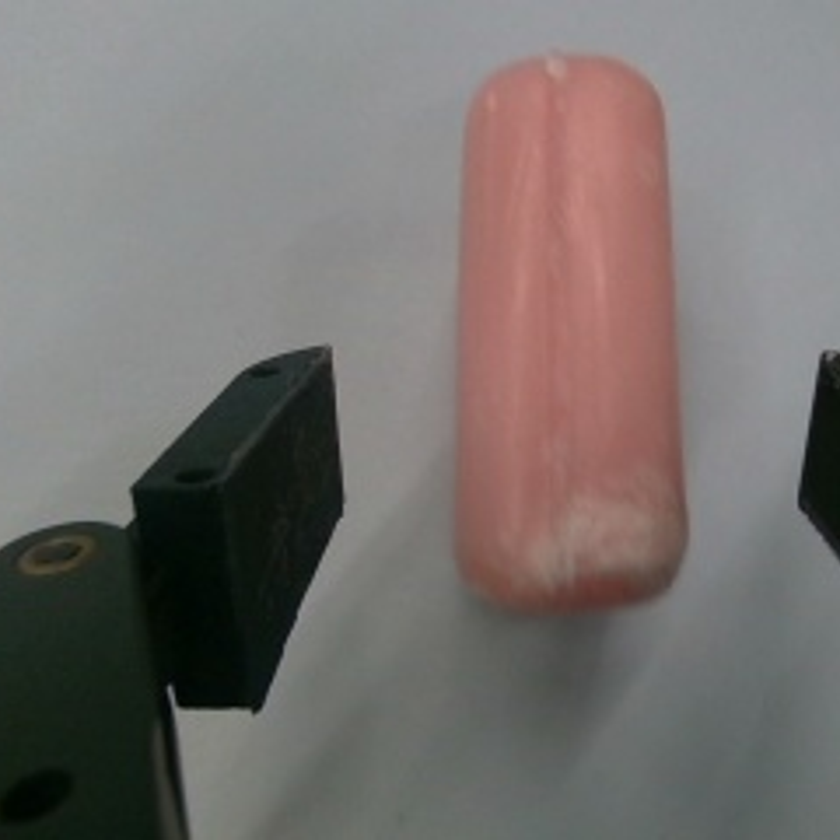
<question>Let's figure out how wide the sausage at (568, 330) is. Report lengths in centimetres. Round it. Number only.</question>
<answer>3</answer>
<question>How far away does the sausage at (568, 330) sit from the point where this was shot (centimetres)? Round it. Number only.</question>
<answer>10</answer>
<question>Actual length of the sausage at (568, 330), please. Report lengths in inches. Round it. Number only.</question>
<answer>3</answer>
